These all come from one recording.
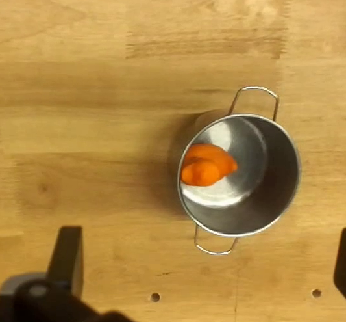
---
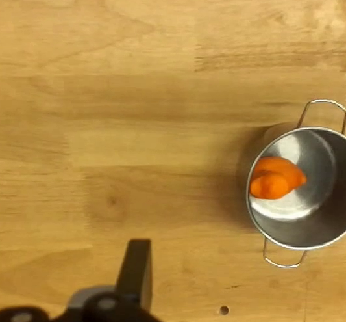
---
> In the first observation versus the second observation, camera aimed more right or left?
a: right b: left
a
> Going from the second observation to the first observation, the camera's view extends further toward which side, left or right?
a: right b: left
a
